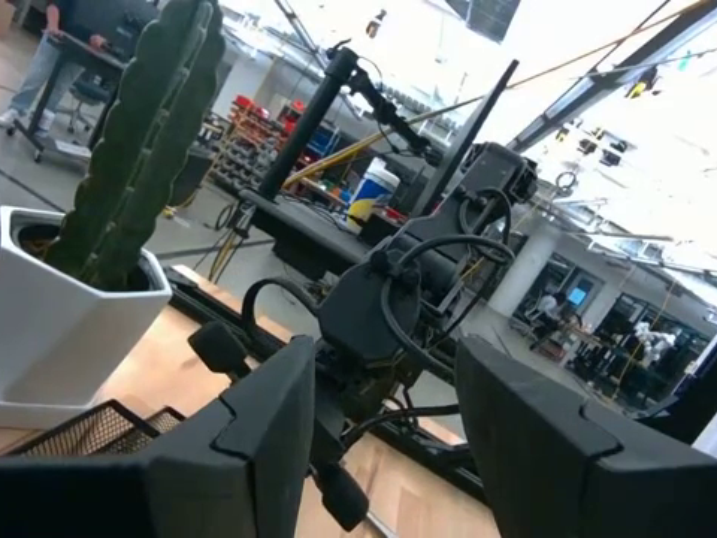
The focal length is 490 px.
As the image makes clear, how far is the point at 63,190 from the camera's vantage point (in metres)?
3.251

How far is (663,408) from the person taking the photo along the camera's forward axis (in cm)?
64.5

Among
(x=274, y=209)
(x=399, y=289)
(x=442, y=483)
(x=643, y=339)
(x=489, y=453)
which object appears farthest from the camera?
(x=643, y=339)

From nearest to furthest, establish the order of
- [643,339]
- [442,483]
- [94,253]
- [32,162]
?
1. [94,253]
2. [442,483]
3. [32,162]
4. [643,339]

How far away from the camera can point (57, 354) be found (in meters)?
0.352

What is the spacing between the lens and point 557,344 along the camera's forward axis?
465.5 centimetres

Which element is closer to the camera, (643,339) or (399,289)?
(399,289)

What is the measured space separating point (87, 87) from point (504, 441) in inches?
170.95

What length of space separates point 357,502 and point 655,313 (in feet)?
16.367

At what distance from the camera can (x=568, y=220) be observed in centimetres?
465.7

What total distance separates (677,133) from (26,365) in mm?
4823

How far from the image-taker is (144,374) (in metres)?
0.526

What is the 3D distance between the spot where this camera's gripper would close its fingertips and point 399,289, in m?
0.218

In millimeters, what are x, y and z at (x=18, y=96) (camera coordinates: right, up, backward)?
(-2513, 1276, -3474)

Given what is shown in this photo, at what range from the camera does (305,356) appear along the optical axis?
0.093 m

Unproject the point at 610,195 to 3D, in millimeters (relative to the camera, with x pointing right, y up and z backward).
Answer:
(2329, 685, -4541)

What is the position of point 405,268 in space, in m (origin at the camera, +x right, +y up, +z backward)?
(0.033, 0.000, -0.345)

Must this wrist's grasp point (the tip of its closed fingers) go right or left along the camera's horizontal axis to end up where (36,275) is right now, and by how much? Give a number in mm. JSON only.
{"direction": "left", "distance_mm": 233}

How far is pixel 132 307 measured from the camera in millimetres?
373

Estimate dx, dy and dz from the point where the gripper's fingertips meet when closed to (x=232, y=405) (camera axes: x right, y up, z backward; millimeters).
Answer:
(-25, 0, 39)

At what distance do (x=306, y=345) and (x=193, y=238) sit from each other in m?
3.759

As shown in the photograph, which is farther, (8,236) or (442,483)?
(442,483)

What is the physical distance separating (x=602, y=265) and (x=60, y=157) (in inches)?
186.59

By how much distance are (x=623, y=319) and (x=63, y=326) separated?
5037 millimetres

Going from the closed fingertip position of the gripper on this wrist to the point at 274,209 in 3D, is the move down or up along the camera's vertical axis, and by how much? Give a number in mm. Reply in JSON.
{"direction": "up", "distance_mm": 156}

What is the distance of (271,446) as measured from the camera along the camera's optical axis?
64 millimetres

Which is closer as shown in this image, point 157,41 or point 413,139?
point 157,41
